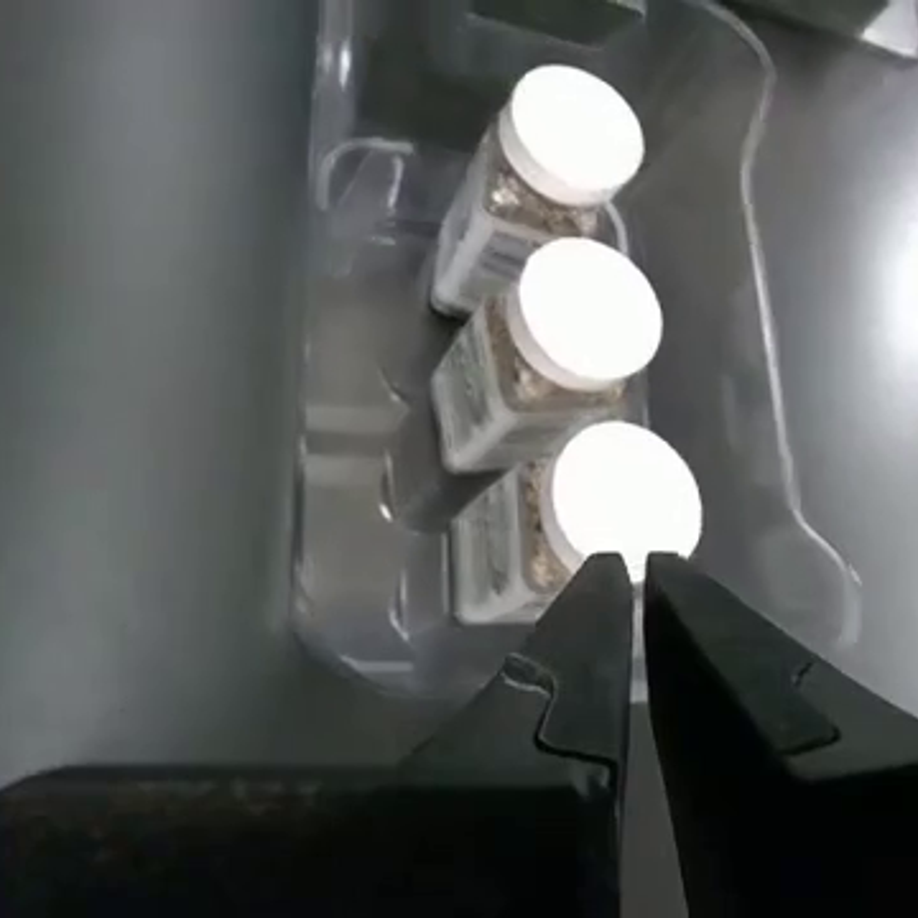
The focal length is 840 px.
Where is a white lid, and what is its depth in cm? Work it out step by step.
Position in the image: (567, 123)
Endpoints: (518, 84), (621, 186)
Size in pixels = sqrt((621 - 518)^2 + (186 - 84)^2) = 145 px
Physical size ≈ 4.6 cm
Distance from the camera = focal length * physical size / size in pixels = 840 * 4.6 / 145 = 26.6 cm
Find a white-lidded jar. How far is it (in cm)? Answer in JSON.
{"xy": [552, 348], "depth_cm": 23.9}
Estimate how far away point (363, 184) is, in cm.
35.8
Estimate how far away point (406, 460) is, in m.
0.328
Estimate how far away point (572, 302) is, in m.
0.246
